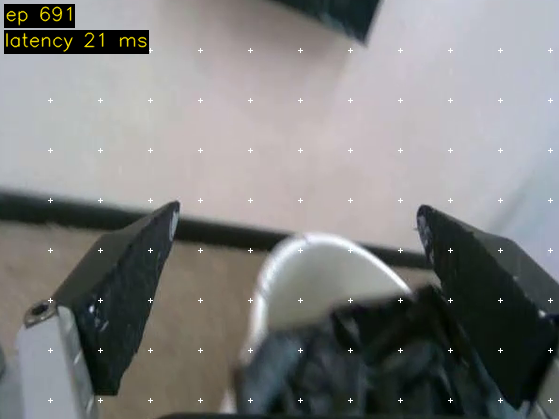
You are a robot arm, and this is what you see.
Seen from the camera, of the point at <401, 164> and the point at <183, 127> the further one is the point at <401, 164>.
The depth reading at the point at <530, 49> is 0.616m.
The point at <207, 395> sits 0.491m from the camera.
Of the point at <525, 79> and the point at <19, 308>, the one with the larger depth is the point at <525, 79>.
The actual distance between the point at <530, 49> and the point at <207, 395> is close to 0.788m.
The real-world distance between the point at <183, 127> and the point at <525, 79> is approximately 0.711m.
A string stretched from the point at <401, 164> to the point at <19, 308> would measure 0.740m.
